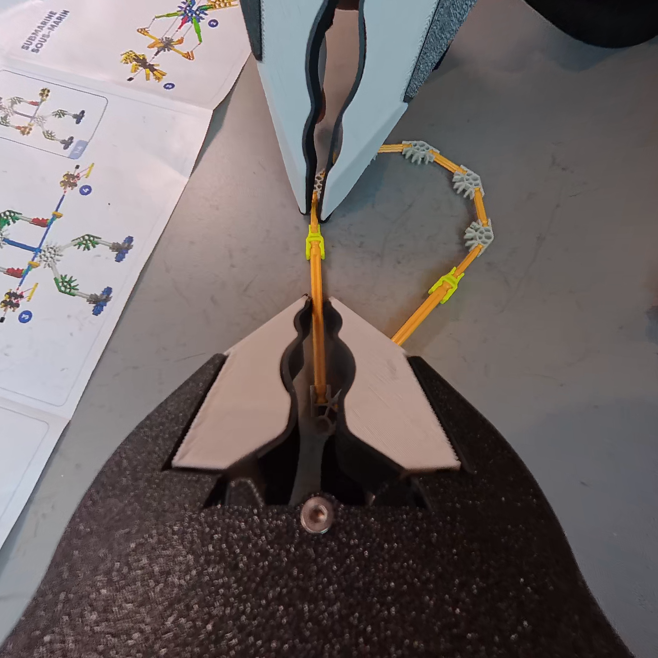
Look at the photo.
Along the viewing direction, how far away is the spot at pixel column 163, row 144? 17.3 cm
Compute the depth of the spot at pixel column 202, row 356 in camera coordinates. 14.7 cm
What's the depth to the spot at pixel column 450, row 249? 16.8 cm
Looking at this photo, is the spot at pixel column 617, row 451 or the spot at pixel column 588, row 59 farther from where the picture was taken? the spot at pixel column 588, row 59
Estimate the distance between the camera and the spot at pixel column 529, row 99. 19.5 cm
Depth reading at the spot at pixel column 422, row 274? 16.4 cm
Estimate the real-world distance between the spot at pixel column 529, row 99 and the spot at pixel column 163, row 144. 23.6 cm
